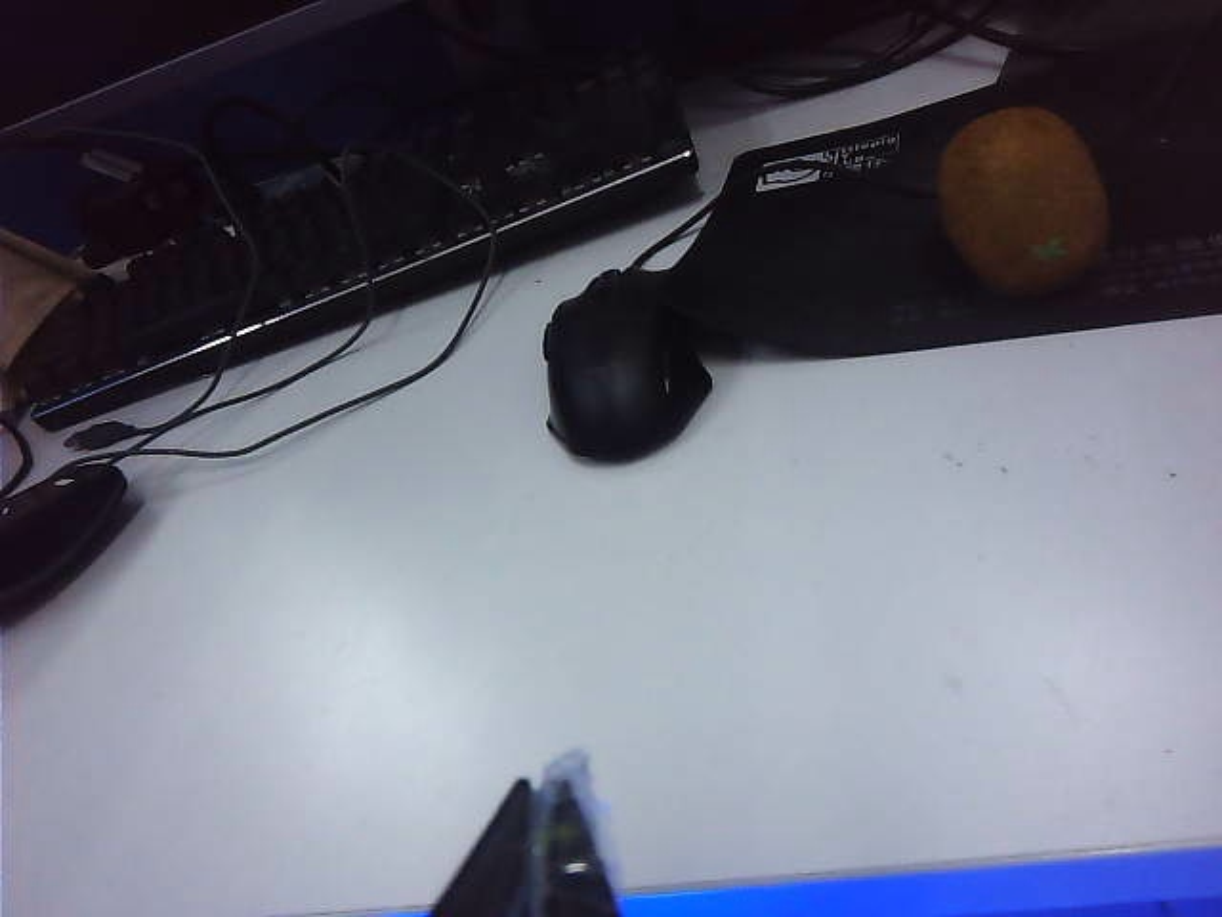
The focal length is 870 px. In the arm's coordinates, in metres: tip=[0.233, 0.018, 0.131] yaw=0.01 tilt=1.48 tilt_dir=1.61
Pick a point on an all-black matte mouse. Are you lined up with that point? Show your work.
All-black matte mouse: pixel (625, 367)
Spot straight below the gripper: below the picture
Gap right in the picture ~ -0.024 m
Gap up in the picture ~ 0.228 m
Picture right, in the arm's axes = (cos(yaw), sin(yaw)) = (cos(0.01), sin(0.01)) = (1.000, 0.010)
Picture up, in the arm's axes = (-sin(yaw), cos(yaw)) = (-0.010, 1.000)
Move = gap right * picture right + gap up * picture up = -0.024 * (1.000, 0.010) + 0.228 * (-0.010, 1.000) = (-0.026, 0.228) m
Target = tip + move = (0.233, 0.018) + (-0.026, 0.228) = (0.207, 0.246) m
Distance to move = sqrt((-0.026)**2 + 0.228**2) = 0.229 m
Lined up (within 0.02 m)? 0.229 >= 0.02, so no
